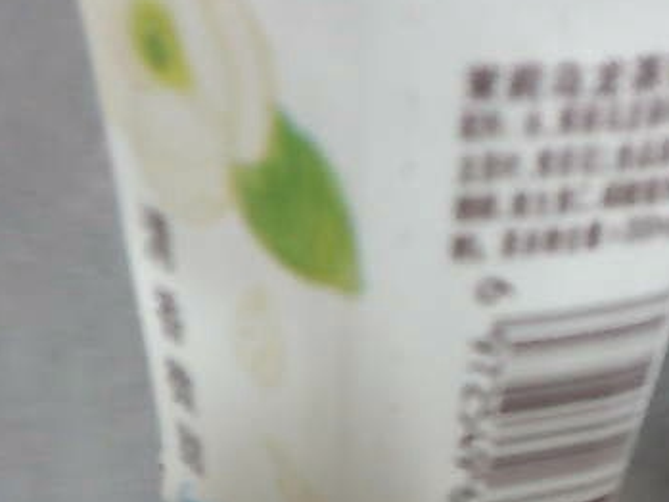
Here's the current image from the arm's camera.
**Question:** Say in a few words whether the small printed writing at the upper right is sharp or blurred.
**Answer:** Blurred

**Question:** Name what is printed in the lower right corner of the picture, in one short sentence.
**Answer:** It is a barcode.

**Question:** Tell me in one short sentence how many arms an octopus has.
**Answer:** An octopus has eight arms.

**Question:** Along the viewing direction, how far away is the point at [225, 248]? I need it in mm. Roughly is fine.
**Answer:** 67 mm.

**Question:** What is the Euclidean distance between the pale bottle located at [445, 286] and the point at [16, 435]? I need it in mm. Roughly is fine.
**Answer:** 437 mm.

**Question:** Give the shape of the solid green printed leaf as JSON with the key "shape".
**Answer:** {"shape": "pointed oval"}

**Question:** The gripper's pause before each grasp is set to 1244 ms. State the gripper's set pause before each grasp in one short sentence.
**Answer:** The pause before each grasp is 1244 ms.

